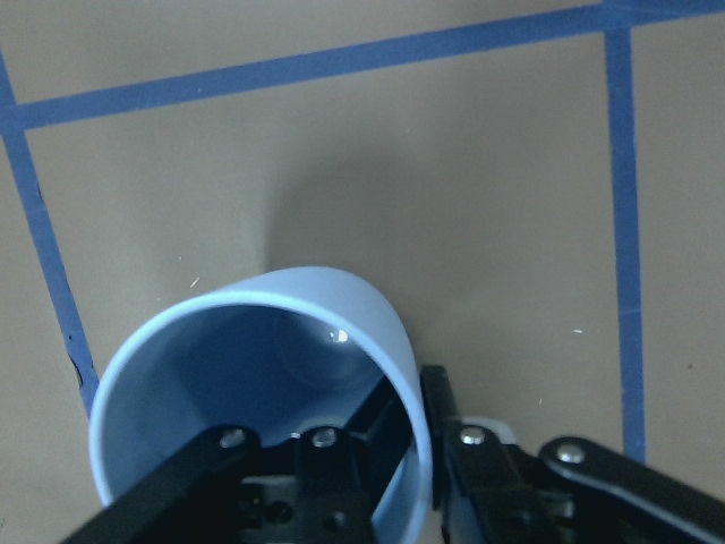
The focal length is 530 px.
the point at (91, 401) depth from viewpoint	24.2 centimeters.
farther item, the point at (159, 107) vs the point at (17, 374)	The point at (17, 374).
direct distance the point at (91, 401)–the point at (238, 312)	10.2 centimeters.
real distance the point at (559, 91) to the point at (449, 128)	4.3 centimeters.
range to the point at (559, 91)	20.1 centimeters.
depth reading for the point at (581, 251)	21.6 centimeters.
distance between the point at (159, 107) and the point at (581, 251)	17.8 centimeters.
